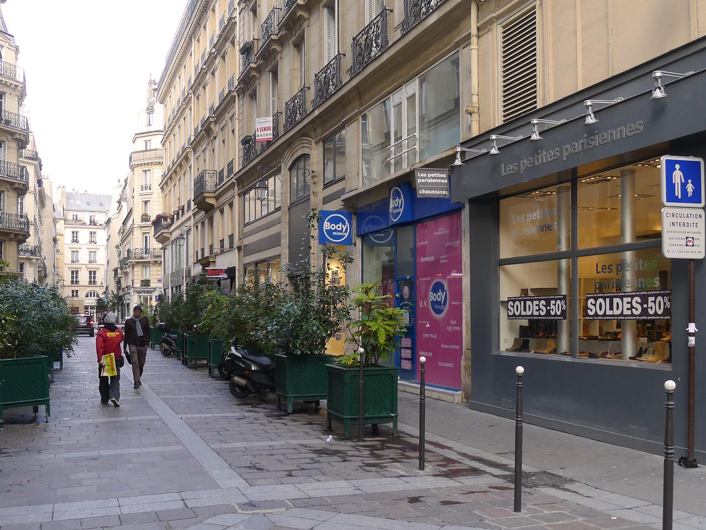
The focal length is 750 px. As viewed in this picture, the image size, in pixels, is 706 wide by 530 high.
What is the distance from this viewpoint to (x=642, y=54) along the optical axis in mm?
9145

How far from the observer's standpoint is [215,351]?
732 inches

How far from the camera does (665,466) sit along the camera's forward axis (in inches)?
198

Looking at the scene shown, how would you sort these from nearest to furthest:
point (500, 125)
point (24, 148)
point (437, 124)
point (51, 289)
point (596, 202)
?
point (596, 202)
point (500, 125)
point (437, 124)
point (51, 289)
point (24, 148)

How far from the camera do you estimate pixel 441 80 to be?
14.5 meters

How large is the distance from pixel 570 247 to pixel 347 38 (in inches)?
423

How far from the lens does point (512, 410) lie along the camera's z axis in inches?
452

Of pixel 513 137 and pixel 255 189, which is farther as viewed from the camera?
pixel 255 189

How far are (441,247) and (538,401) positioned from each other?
434 centimetres

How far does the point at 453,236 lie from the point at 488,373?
2.88 metres

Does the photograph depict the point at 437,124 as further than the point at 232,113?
No

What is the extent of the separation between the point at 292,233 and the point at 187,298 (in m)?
4.32

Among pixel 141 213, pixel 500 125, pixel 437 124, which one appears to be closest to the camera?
pixel 500 125

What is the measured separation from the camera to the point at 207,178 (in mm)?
37339

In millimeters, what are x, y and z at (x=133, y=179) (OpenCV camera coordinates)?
(-22819, -8830, 76882)

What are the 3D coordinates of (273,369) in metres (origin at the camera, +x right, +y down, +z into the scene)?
(-1.47, 1.94, 13.82)

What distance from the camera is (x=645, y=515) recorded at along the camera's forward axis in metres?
6.21

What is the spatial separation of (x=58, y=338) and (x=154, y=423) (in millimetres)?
6059

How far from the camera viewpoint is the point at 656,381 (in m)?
8.71

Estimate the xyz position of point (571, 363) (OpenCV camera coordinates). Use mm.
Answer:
(2960, 1337, 10194)

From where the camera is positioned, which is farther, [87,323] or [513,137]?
[87,323]

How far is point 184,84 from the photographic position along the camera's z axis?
152 feet

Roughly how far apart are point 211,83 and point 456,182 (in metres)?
27.8
